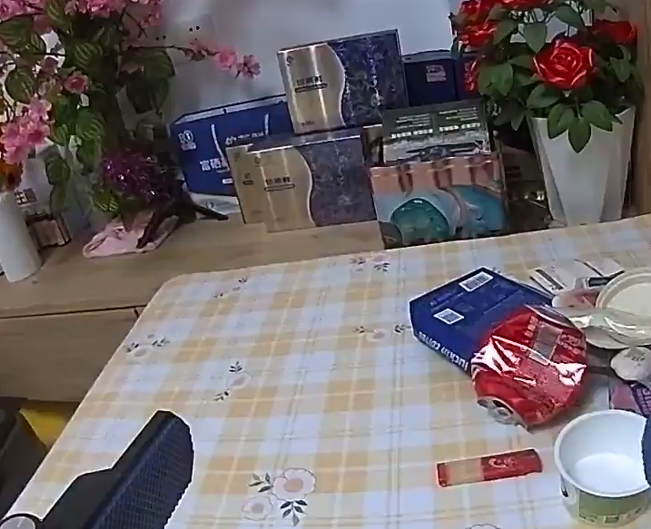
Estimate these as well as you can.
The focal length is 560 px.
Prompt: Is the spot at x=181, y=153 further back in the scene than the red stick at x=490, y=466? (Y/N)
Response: Y

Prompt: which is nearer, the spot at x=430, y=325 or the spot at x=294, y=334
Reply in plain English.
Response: Pretty sure it's the spot at x=430, y=325.

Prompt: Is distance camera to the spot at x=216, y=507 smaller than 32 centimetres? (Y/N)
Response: N

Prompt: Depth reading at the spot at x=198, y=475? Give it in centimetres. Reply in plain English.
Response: That's 49.7 centimetres.

